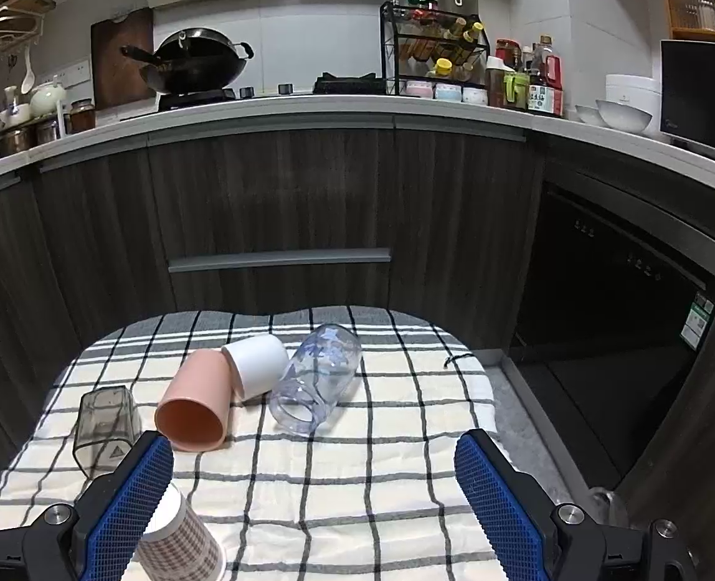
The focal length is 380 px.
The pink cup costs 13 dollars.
From this vantage point, how far off is the spot seen at (620,307)? -> 65.8 cm
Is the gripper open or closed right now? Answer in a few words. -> It is open.
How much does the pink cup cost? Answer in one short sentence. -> The pink cup costs 13 dollars.
dist the small table seen at (489,400) to the spot seen at (620,307)? -> 45.5 cm
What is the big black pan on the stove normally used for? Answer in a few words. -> Cooking or frying food.
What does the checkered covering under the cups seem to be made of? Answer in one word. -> Fabric
